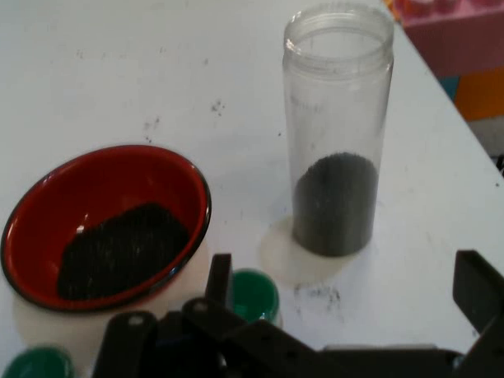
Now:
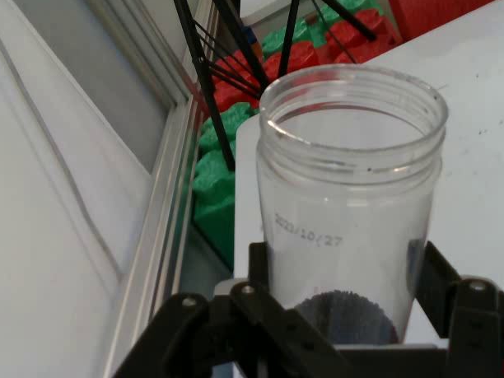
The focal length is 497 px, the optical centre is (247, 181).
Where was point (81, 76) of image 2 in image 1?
out of view
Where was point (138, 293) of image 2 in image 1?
out of view
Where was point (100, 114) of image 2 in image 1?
out of view
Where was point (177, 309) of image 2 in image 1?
on the gripper
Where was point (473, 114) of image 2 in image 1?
[165, 36]
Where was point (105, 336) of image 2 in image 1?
out of view
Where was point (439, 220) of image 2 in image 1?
[94, 111]
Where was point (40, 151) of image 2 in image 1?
out of view
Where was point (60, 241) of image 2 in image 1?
out of view
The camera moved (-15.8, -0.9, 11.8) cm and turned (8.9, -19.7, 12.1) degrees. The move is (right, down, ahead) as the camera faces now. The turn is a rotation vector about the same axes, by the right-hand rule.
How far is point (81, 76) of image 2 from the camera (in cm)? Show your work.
Same point in image 1: out of view, so can't triangulate
Estimated depth ≈ 85.7 cm
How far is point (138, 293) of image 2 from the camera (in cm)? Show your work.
Same point in image 1: out of view, so can't triangulate
Estimated depth ≈ 64.4 cm
